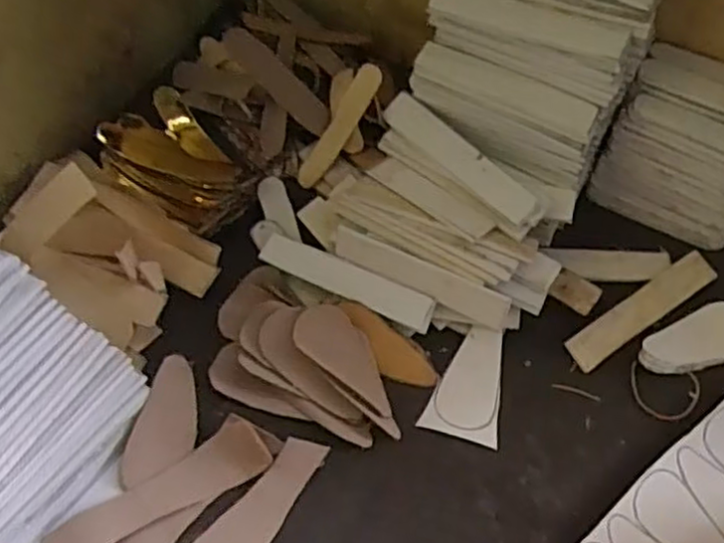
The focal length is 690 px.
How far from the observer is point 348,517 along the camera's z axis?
1.146ft

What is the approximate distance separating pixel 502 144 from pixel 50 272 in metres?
0.264

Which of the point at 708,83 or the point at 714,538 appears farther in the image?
the point at 708,83

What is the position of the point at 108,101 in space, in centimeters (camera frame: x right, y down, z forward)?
(-17.4, -11.7, 49.3)

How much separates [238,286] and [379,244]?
8.6 cm

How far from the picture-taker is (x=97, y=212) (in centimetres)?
41.3

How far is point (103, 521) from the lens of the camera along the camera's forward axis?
13.68 inches

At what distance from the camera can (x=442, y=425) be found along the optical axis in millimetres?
372

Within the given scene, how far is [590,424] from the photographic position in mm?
372

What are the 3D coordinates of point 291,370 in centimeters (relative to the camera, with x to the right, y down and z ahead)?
(-3.7, 5.3, 37.7)

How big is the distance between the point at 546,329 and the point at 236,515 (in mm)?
195

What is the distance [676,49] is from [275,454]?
31.5 centimetres

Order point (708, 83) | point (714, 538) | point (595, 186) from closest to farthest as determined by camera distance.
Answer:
1. point (714, 538)
2. point (708, 83)
3. point (595, 186)

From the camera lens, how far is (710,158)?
14.86 inches

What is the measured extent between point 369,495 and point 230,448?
0.244 feet

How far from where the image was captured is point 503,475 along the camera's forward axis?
36.0 centimetres

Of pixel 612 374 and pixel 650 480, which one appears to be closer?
pixel 650 480

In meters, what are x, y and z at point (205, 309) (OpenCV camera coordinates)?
(-0.089, 0.022, 0.408)

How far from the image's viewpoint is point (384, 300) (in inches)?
15.53

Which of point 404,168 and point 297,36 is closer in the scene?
point 404,168

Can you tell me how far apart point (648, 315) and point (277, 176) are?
243 millimetres

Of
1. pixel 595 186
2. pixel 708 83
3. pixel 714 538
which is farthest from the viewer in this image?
pixel 595 186

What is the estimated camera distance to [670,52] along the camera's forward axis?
385 millimetres
